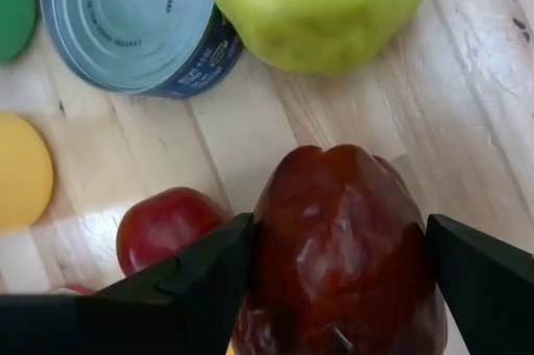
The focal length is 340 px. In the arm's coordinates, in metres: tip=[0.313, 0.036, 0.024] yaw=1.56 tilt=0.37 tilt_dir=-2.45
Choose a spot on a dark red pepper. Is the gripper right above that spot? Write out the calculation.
Dark red pepper: at (338, 252)
Spot straight below the gripper: (342, 227)
Offset right in the picture ≈ 0.003 m
Offset up in the picture ≈ -0.001 m
Picture right, in the arm's axes = (cos(yaw), sin(yaw)) = (cos(1.56), sin(1.56)) = (0.011, 1.000)
Picture up, in the arm's axes = (-sin(yaw), cos(yaw)) = (-1.000, 0.011)
Move = offset right · picture right + offset up · picture up = 0.003 · (0.011, 1.000) + (-0.001) · (-1.000, 0.011) = (0.001, 0.003) m
New position = tip + move = (0.313, 0.036) + (0.001, 0.003) = (0.314, 0.039) m
Distance to move = √(0.001² + 0.003²) = 0.003 m
Lined up (within 0.02 m)? 0.003 < 0.02, so yes
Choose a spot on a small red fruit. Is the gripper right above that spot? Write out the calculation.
Small red fruit: at (168, 228)
Spot straight below the gripper: (342, 227)
Offset right in the picture ≈ -0.071 m
Offset up in the picture ≈ -0.007 m
Picture right, in the arm's axes = (cos(yaw), sin(yaw)) = (cos(1.56), sin(1.56)) = (0.011, 1.000)
Picture up, in the arm's axes = (-sin(yaw), cos(yaw)) = (-1.000, 0.011)
Move = offset right · picture right + offset up · picture up = -0.071 · (0.011, 1.000) + (-0.007) · (-1.000, 0.011) = (0.006, -0.071) m
New position = tip + move = (0.313, 0.036) + (0.006, -0.071) = (0.319, -0.035) m
Distance to move = √(0.006² + (-0.071)²) = 0.071 m
Lined up (within 0.02 m)? 0.071 ≥ 0.02, so no
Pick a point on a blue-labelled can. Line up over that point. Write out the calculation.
Blue-labelled can: at (131, 32)
Spot straight below the gripper: (342, 227)
Offset right in the picture ≈ -0.092 m
Offset up in the picture ≈ 0.074 m
Picture right, in the arm's axes = (cos(yaw), sin(yaw)) = (cos(1.56), sin(1.56)) = (0.011, 1.000)
Picture up, in the arm's axes = (-sin(yaw), cos(yaw)) = (-1.000, 0.011)
Move = offset right · picture right + offset up · picture up = -0.092 · (0.011, 1.000) + 0.074 · (-1.000, 0.011) = (-0.075, -0.091) m
New position = tip + move = (0.313, 0.036) + (-0.075, -0.091) = (0.238, -0.055) m
Distance to move = √((-0.075)² + (-0.091)²) = 0.118 m
Lined up before the move (within 0.02 m)? 0.118 ≥ 0.02, so no
